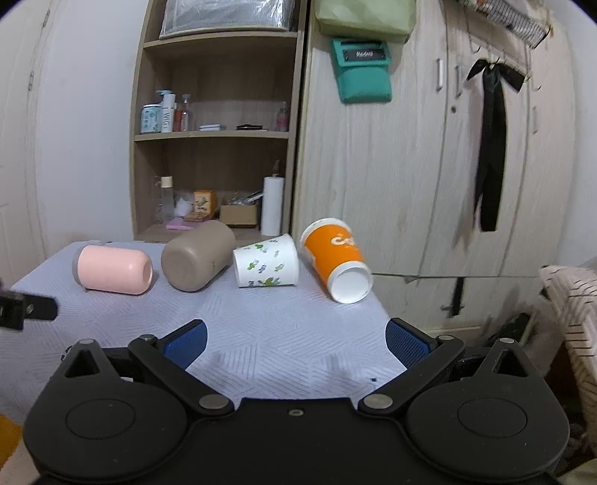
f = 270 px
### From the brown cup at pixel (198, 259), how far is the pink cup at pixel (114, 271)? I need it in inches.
It's about 5 in.

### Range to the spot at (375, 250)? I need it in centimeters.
74 cm, roughly.

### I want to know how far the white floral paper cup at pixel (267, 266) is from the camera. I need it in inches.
14 in from the camera.

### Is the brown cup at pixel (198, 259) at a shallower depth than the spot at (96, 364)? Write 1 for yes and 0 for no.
0

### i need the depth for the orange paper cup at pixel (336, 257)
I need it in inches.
It's roughly 15 in from the lens.

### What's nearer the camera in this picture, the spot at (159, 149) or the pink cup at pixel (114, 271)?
The pink cup at pixel (114, 271), I think.

